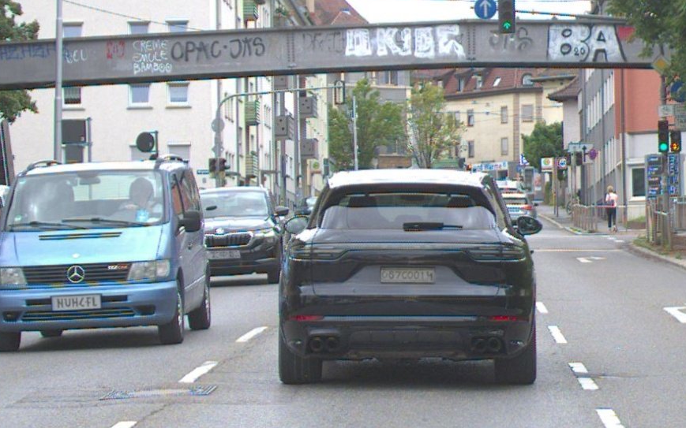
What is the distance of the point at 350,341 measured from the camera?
19.7 metres

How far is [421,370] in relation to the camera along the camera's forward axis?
2007 cm

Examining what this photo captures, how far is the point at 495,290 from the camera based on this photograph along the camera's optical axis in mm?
19621

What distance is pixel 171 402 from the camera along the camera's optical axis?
19269mm

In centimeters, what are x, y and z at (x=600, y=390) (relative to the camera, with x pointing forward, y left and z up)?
(2025, -193, -132)

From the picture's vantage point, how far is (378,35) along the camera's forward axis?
75.2m

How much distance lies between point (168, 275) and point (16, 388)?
212 inches

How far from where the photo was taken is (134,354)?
25851 mm

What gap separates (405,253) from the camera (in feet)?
64.1

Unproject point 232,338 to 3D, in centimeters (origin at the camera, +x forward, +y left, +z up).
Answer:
(2844, 115, -130)

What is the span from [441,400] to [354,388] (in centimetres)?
123

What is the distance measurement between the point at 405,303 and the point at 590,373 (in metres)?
3.62

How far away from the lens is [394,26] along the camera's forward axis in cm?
7504

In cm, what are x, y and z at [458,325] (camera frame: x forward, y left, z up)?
(1953, -83, -81)

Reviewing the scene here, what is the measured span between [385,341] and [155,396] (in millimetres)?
1818

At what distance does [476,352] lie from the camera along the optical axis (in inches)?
774

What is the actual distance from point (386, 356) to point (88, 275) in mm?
7553
